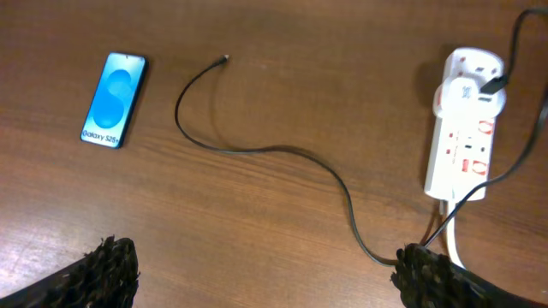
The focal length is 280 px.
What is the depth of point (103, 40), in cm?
48.8
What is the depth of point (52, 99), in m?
0.479
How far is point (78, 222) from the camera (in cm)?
43.0
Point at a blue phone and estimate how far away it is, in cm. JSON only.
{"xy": [113, 103], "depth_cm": 45.2}
